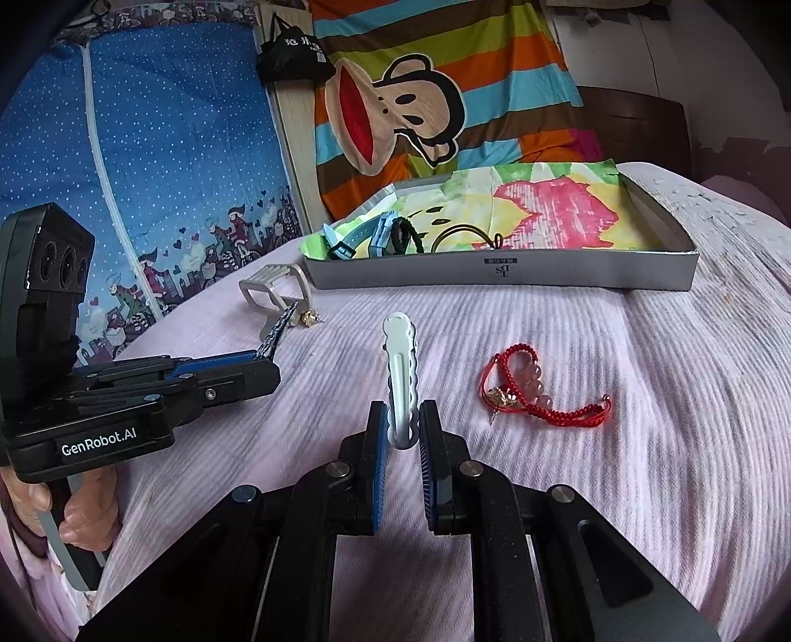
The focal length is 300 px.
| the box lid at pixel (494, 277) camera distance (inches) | 8.3 |
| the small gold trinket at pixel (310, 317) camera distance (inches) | 8.8 |
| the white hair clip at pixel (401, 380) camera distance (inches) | 4.8 |
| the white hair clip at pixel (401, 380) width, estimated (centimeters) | 1.2 |
